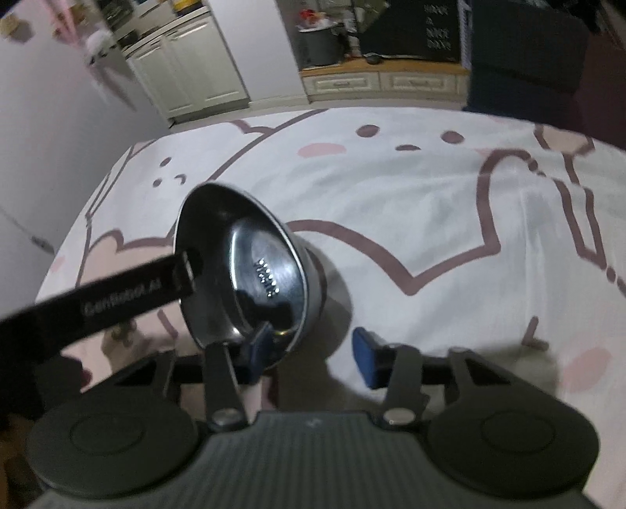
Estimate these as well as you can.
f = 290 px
The distance from the camera to the surface at (257, 280) is 18.0 cm.
The depth of the surface at (116, 264) is 27.2 cm.
The distance between the camera and the surface at (370, 112) comes out to 29.6 cm.
